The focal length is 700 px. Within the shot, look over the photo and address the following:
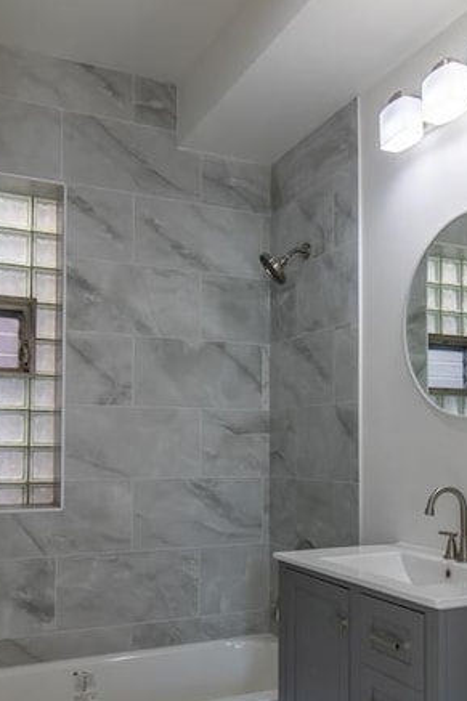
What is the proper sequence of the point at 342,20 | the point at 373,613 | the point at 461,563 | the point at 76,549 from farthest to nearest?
1. the point at 76,549
2. the point at 342,20
3. the point at 461,563
4. the point at 373,613

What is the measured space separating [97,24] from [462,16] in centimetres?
134

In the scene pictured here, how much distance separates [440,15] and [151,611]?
2.40 meters

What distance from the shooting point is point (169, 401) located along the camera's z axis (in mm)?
3012

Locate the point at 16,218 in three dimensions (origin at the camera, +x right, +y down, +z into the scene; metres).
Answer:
(-0.90, -0.53, 3.04)

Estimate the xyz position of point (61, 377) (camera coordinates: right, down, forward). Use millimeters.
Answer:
(-695, 127, 2877)

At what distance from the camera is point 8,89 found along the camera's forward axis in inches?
115

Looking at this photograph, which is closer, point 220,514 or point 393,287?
point 393,287

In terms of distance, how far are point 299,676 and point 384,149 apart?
1693 millimetres

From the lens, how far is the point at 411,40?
239 cm

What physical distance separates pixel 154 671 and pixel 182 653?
0.42ft

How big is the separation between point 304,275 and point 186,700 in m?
1.83

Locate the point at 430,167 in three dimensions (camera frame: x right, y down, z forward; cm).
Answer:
(64, -57, 231)

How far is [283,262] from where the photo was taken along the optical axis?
310cm

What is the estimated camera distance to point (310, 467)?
112 inches

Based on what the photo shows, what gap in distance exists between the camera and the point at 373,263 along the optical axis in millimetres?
2574

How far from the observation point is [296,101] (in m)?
2.77

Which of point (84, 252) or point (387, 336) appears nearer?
point (387, 336)

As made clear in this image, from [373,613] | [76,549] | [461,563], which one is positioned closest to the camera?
[373,613]

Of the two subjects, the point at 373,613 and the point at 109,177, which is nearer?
the point at 373,613

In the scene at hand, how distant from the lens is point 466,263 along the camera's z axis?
84.1 inches

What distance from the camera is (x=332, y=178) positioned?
9.35ft

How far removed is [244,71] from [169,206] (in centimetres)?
73
